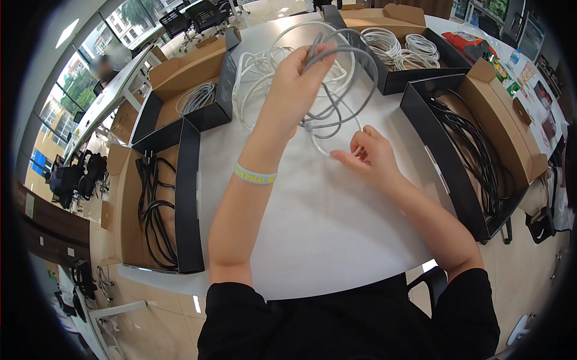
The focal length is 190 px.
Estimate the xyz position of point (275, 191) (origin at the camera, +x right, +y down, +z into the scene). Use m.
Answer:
(-0.040, 0.044, 0.334)

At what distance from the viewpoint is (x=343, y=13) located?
1.742 feet

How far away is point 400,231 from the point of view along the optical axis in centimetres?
26.9

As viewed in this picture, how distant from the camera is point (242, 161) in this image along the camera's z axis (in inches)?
7.43

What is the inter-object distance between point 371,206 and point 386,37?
0.475 m

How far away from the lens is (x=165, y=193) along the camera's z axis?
1.187ft

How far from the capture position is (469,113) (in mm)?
297

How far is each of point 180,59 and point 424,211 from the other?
3.226 feet

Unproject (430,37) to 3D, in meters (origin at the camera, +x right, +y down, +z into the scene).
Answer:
(0.449, -0.440, 0.384)

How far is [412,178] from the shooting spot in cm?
30.4

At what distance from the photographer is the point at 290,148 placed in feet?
1.193

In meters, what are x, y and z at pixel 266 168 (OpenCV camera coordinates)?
(-0.033, 0.002, 0.194)

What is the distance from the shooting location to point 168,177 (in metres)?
0.377

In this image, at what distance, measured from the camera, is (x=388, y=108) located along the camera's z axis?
37.0 cm

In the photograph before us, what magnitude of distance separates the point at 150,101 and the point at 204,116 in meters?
0.276
